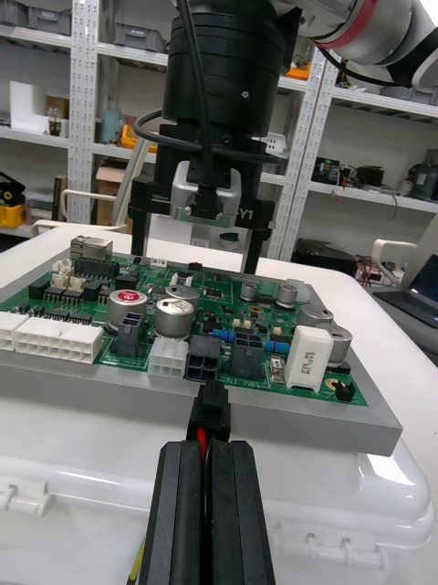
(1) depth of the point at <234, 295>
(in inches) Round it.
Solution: 9
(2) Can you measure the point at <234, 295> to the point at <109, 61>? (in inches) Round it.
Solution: 107
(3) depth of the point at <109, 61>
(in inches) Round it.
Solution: 93
